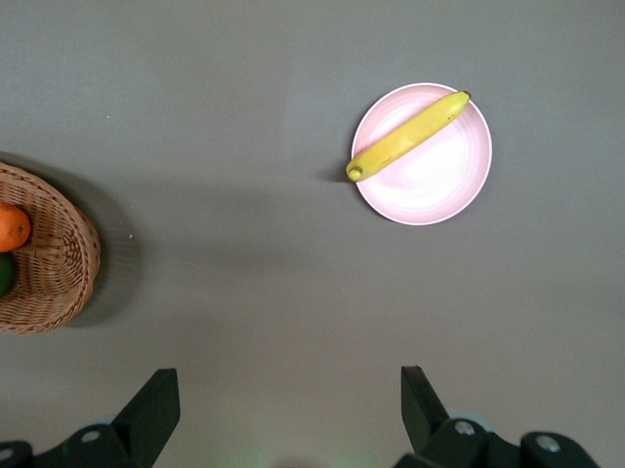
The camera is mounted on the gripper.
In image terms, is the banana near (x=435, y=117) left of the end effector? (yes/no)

no

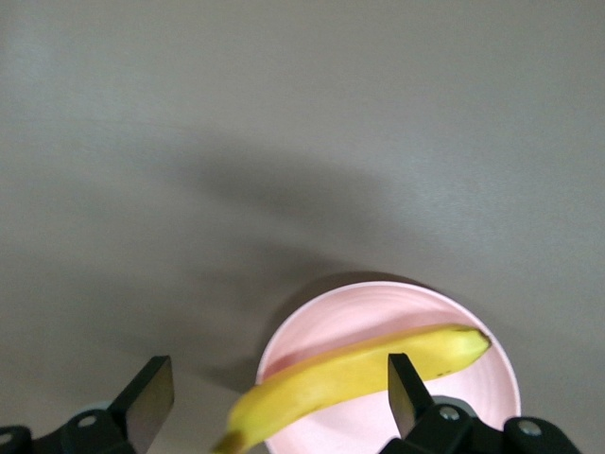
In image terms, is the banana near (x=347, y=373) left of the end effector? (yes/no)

no

